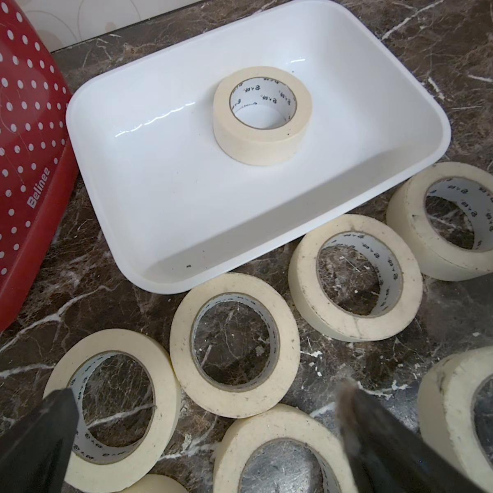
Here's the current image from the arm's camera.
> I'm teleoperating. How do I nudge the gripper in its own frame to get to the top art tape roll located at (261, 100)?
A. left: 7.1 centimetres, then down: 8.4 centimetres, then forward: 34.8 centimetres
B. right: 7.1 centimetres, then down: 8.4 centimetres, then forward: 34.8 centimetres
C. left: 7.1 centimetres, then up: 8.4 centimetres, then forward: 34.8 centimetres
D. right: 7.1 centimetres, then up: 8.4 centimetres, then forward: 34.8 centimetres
D
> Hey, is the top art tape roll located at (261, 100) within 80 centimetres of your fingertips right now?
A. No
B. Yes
B
